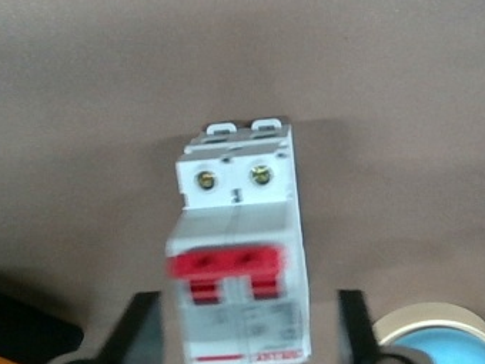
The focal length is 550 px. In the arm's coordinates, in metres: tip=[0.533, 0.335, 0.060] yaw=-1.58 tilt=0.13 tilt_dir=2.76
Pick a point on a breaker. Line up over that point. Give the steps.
Breaker: pixel (238, 250)
Going straight down, the gripper lands at: (248, 317)
Error right in the image ≈ -0.001 m
Error up in the image ≈ 0.022 m
Image right, in the arm's axes = (cos(yaw), sin(yaw)) = (cos(-1.58), sin(-1.58)) = (-0.009, -1.000)
Image up, in the arm's axes = (-sin(yaw), cos(yaw)) = (1.000, -0.009)
Move = error right · image right + error up · image up = -0.001 · (-0.009, -1.000) + 0.022 · (1.000, -0.009) = (0.022, 0.001) m
New position = tip + move = (0.533, 0.335) + (0.022, 0.001) = (0.555, 0.336) m
Length of the move = √(0.022² + 0.001²) = 0.022 m
Lined up before the move (within 0.02 m)? 0.022 ≥ 0.02, so no
